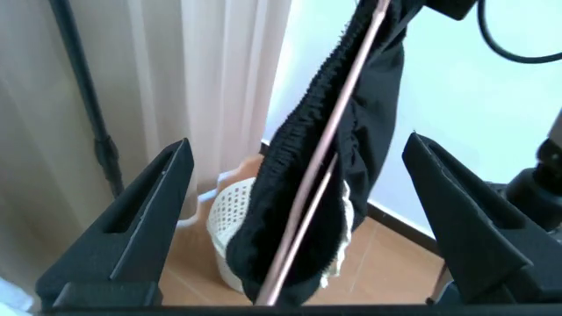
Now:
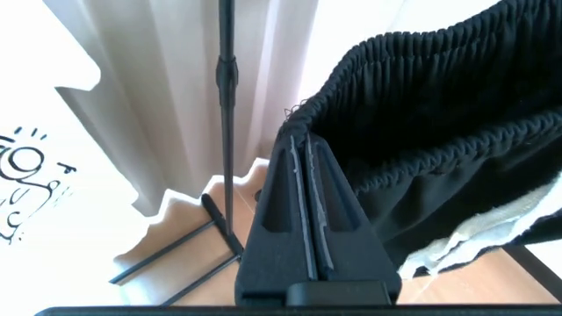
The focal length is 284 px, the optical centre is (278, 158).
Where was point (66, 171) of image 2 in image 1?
out of view
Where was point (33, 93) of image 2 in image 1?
out of view
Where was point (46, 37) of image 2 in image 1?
out of view
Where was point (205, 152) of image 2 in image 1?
hidden
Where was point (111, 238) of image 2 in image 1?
out of view
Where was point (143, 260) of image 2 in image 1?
out of view
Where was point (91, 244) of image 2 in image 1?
out of view
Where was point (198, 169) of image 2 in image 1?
hidden
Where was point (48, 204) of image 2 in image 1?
out of view
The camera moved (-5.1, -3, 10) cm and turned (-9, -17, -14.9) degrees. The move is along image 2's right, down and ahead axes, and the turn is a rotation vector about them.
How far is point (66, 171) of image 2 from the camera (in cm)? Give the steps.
Match in image 1: out of view, so can't triangulate
Estimated depth ≈ 42.9 cm
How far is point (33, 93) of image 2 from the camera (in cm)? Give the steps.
Match in image 1: out of view, so can't triangulate
Estimated depth ≈ 37.5 cm
